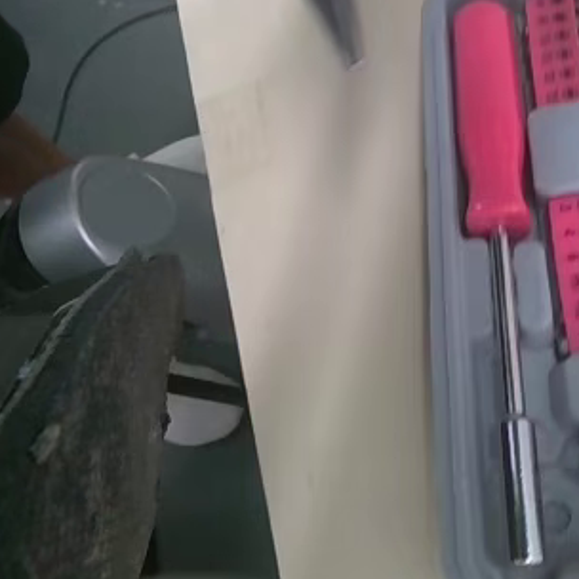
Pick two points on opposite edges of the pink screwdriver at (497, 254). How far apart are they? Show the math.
Real size ≈ 16.9 cm
Edge pixels: (484, 0), (514, 565)
Size in the image = √((514 − 484)² + (565 − 0)²) = 566 px
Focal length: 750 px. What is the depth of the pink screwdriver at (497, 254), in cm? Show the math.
Depth = focal length × real size / size in the image = 750 × 16.9 / 566 = 22.4 cm
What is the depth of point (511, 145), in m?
0.222
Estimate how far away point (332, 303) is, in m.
0.247
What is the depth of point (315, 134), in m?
0.280
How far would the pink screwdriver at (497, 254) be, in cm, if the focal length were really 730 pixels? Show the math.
Depth = focal length × real size / size in the image = 730 × 16.9 / 566 = 21.8 cm
